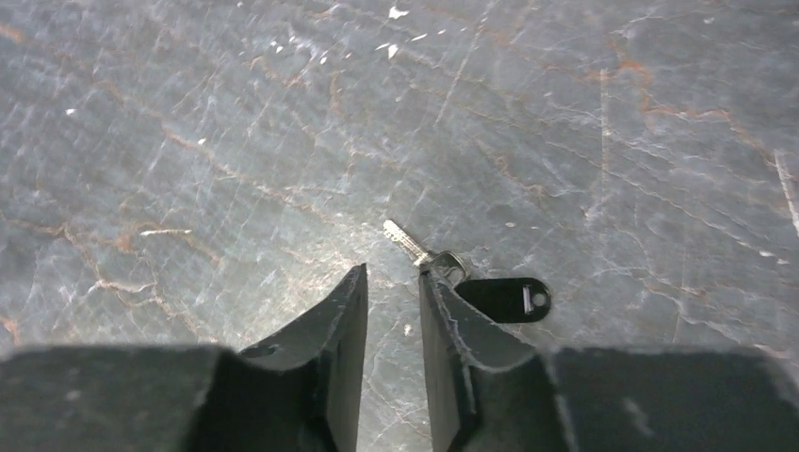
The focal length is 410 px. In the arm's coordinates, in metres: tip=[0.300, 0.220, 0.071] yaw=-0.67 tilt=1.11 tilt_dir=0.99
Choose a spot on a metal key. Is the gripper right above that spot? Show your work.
Metal key: pixel (445, 261)
Going straight down, the gripper lands at: (415, 285)
Offset right in the image ≈ 0.015 m
Offset up in the image ≈ 0.012 m
Image right, in the arm's axes = (cos(yaw), sin(yaw)) = (cos(-0.67), sin(-0.67)) = (0.784, -0.621)
Image up, in the arm's axes = (-sin(yaw), cos(yaw)) = (0.621, 0.784)
Move = offset right × image right + offset up × image up = 0.015 × (0.784, -0.621) + 0.012 × (0.621, 0.784) = (0.019, 0.000) m
Target = tip + move = (0.300, 0.220) + (0.019, 0.000) = (0.319, 0.220) m
Distance to move = √(0.019² + 0.000²) = 0.019 m
Lined up (within 0.02 m)? 0.019 < 0.02, so yes
